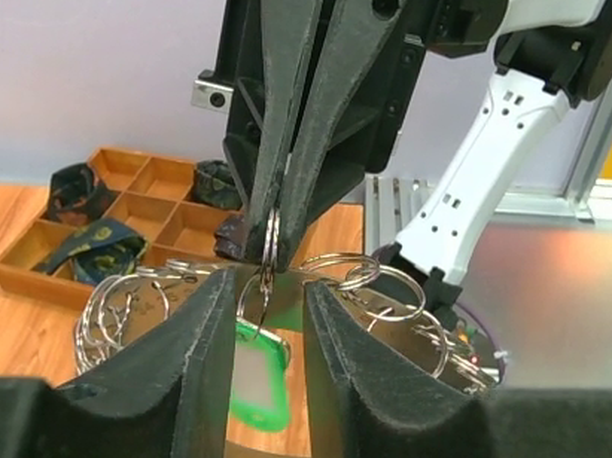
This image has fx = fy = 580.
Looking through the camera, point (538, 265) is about 763 mm away.
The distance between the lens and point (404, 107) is 209 mm.
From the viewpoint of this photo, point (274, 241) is 149 mm away.
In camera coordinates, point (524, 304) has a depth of 713 mm.
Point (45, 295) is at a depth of 681 mm.
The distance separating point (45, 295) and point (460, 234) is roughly 482 mm.
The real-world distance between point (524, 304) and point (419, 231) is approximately 245 mm.
